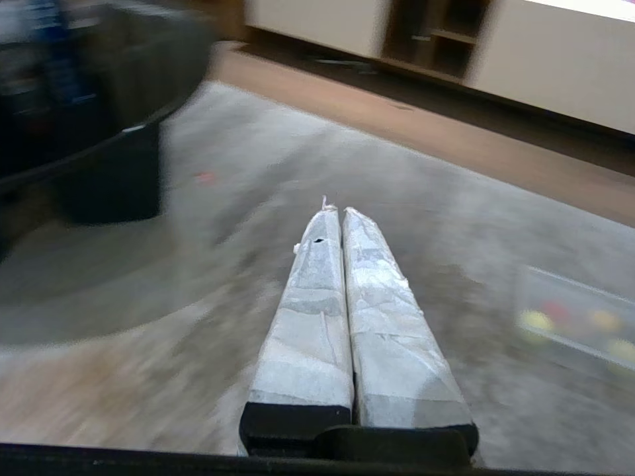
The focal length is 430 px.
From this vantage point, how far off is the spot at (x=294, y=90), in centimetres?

165.2 centimetres, roughly.

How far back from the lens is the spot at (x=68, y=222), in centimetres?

The depth is 101.5 centimetres.

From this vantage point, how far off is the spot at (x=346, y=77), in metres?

Maybe 1.767 metres.

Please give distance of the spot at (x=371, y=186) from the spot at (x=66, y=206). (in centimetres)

Straight line: 79.0 centimetres.

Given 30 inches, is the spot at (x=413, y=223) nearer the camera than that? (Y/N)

N

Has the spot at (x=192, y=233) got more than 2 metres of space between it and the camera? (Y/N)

N

